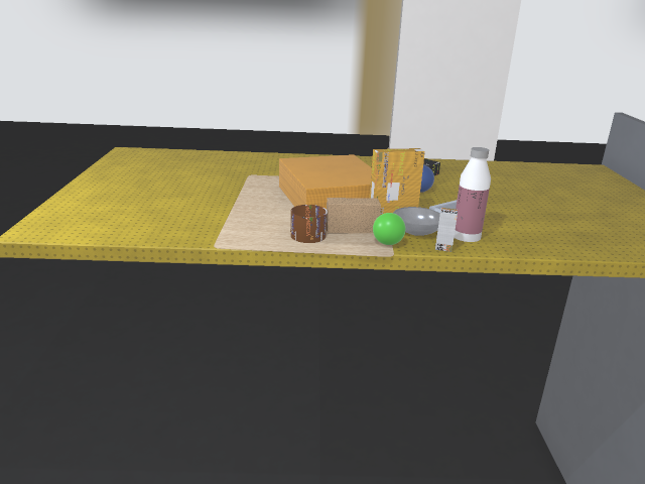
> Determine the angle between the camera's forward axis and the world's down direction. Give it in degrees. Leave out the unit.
66
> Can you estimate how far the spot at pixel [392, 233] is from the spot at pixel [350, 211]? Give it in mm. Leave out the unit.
97
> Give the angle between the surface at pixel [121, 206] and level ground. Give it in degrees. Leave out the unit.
0
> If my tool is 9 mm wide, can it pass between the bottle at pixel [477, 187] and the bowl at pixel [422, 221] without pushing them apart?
yes
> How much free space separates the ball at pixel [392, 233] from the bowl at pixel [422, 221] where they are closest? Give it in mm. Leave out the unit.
12
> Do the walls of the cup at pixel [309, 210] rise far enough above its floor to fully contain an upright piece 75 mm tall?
no
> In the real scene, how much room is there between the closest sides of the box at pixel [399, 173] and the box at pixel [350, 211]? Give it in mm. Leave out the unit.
20
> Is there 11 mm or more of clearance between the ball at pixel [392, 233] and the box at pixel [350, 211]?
yes
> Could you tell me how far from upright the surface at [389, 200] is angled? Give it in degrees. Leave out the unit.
0
